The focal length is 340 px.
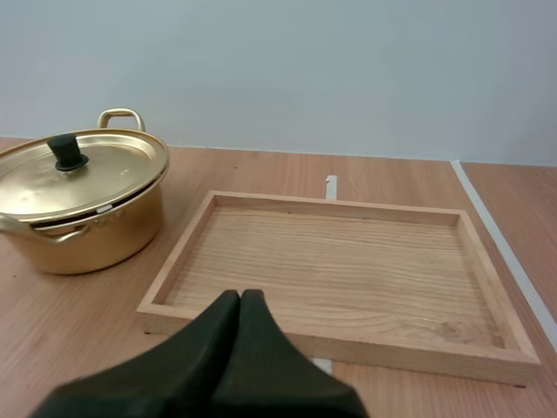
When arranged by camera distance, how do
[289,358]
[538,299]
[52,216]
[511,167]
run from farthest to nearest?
[511,167] > [538,299] > [52,216] > [289,358]

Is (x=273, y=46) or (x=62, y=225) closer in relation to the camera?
(x=62, y=225)

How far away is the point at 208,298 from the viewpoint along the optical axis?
0.264 m

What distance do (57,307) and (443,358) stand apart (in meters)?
0.287

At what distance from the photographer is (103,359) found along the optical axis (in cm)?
23.2

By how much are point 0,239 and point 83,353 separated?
188mm

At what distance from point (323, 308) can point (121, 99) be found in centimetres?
41.2

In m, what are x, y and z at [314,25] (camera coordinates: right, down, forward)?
(0.039, -0.214, 0.384)

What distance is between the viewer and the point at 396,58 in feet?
1.285

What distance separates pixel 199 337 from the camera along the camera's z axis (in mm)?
77

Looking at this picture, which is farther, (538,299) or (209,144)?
(209,144)

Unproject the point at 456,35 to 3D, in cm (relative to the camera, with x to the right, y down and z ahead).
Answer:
(19.4, -19.6, 36.9)

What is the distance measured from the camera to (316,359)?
22.7 cm

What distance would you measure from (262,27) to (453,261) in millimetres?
328

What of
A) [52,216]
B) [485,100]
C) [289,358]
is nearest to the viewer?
[289,358]

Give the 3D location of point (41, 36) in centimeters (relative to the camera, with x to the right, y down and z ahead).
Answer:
(-31.4, -23.2, 43.9)

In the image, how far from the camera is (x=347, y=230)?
1.075 ft

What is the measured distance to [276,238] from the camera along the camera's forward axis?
1.051 feet

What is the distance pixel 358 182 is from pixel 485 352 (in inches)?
9.71

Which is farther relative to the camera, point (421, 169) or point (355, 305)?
point (421, 169)

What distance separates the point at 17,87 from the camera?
0.490m

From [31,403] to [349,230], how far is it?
0.890 feet

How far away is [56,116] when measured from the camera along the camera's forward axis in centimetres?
50.8
